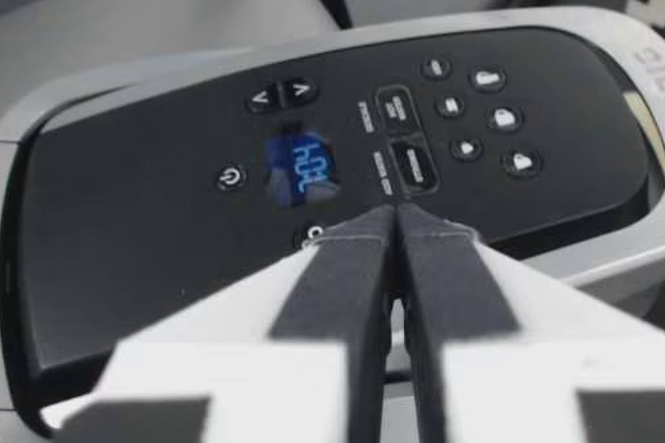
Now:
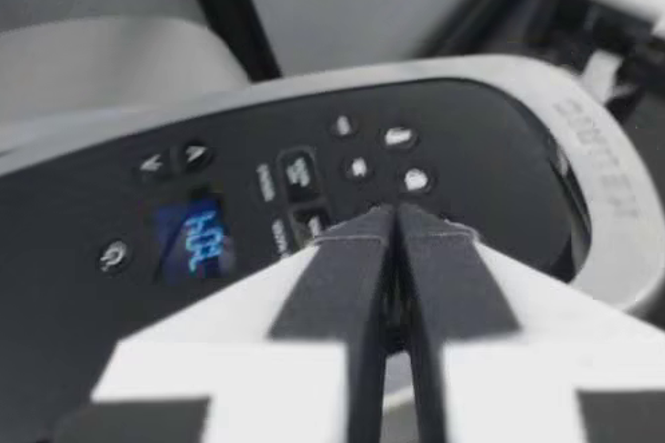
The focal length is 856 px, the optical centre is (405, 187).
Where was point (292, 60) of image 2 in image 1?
[361, 17]
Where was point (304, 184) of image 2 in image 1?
[402, 118]
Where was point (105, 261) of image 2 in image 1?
[223, 180]
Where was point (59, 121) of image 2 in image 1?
[171, 59]
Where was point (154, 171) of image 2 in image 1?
[264, 104]
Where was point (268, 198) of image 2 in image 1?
[369, 130]
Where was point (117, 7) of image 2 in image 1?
out of view
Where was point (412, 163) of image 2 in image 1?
[501, 104]
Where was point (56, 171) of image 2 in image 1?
[173, 103]
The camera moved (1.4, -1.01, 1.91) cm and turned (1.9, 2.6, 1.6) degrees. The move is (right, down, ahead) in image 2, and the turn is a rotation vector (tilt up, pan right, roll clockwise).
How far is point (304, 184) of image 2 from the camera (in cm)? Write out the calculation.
Same point in image 1: (402, 118)
Lens distortion: small
Without the rotation = (402, 118) rotated by (-1.9, -2.6, -1.6) degrees = (362, 147)
Shift in x = 362 - 304 = 58 px
Pixels from centre = 362 - 405 = -43 px
Depth = (focal length * move right - pixels from centre * move ahead) / shift = (856 * 1.4 - (-43) * 1.91) / 58 = (1198.4 - (-82.13)) / 58 = 1280.53 / 58 = 22.1 cm
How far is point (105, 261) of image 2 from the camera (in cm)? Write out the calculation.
Same point in image 1: (223, 180)
Lens distortion: small
Without the rotation = (223, 180) rotated by (-1.9, -2.6, -1.6) degrees = (182, 214)
Shift in x = 182 - 105 = 77 px
Pixels from centre = 182 - 405 = -223 px
Depth = (focal length * move right - pixels from centre * move ahead) / shift = (856 * 1.4 - (-223) * 1.91) / 77 = (1198.4 - (-425.93)) / 77 = 1624.33 / 77 = 21.1 cm
